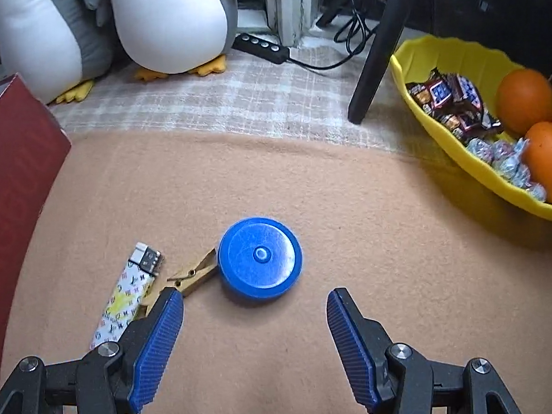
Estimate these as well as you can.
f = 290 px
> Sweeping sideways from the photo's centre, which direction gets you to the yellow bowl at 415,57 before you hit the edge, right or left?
Right.
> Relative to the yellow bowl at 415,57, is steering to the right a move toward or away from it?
Toward.
